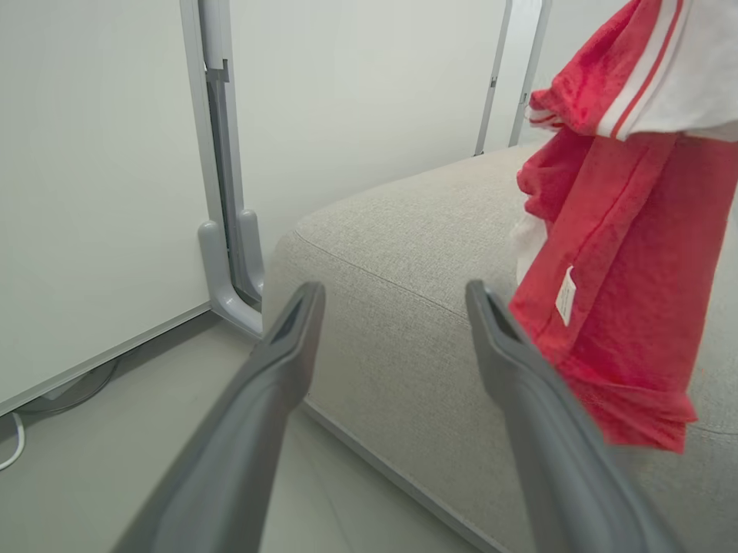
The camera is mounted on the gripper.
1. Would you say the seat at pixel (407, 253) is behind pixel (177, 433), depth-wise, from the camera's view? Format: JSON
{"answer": false}
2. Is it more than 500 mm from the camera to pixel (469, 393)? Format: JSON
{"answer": false}
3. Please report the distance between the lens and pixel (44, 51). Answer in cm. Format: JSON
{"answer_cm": 43}
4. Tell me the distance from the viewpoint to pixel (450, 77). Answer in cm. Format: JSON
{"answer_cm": 109}
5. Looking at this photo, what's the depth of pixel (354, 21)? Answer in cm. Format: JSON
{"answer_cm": 74}
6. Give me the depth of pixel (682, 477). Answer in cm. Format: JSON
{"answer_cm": 24}
